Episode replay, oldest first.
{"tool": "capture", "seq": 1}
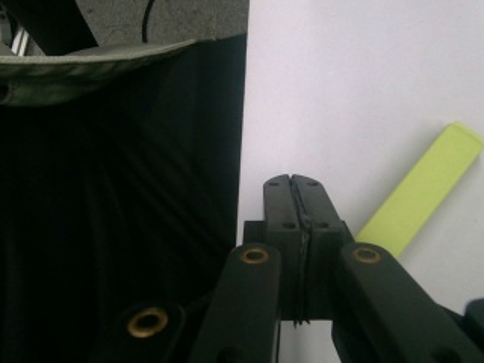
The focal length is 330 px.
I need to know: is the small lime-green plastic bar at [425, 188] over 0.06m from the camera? yes
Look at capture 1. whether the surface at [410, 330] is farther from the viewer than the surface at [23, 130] no
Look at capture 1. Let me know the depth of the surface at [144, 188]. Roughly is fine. 0.22m
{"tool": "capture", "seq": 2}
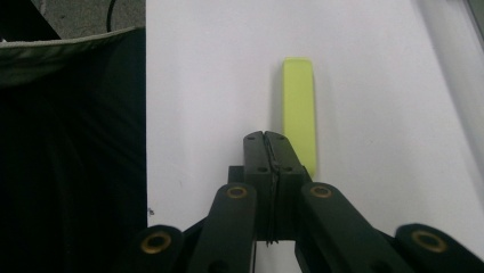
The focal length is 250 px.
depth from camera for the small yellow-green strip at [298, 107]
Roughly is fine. 0.11m
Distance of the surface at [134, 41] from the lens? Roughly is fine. 0.27m
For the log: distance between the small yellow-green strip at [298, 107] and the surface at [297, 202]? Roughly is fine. 0.05m
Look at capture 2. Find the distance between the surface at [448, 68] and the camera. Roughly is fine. 0.12m
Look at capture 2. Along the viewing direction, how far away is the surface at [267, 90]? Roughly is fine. 0.12m
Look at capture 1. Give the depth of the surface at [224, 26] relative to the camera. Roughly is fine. 0.94m
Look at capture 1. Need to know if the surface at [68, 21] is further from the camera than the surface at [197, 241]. yes
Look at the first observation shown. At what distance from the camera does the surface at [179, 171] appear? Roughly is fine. 0.23m
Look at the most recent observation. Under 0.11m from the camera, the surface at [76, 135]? no
